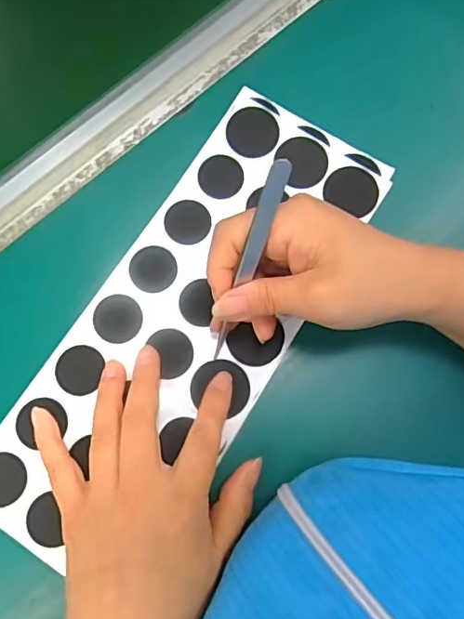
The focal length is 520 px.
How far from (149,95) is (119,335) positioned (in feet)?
0.550

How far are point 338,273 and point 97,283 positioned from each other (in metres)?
0.154

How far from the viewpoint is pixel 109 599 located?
25.0cm

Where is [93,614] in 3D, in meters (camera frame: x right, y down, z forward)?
(-0.065, 0.142, 0.248)

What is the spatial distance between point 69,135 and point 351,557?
30.1 cm

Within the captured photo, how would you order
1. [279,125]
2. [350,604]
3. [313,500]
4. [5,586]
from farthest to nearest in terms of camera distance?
[279,125]
[5,586]
[313,500]
[350,604]

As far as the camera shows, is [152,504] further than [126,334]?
No

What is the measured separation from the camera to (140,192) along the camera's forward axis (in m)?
0.335

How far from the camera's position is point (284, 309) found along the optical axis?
26.2 cm

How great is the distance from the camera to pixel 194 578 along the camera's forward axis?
257mm

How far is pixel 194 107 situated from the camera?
0.348 meters

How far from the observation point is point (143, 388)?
0.292 m

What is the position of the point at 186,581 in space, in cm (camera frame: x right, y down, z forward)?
(-2.2, 13.0, 25.5)

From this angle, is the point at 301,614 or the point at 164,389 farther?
the point at 164,389

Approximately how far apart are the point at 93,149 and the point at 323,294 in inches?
7.58

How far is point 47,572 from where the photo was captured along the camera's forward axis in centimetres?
29.3

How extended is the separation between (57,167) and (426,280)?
24.1cm

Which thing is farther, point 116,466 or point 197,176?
point 197,176

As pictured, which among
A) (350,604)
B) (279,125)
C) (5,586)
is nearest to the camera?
(350,604)

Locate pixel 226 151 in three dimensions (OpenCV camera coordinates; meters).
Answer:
(-0.004, -0.104, 0.338)

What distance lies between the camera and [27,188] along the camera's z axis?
1.115 ft

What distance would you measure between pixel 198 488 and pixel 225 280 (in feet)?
0.353

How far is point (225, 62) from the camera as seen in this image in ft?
1.172
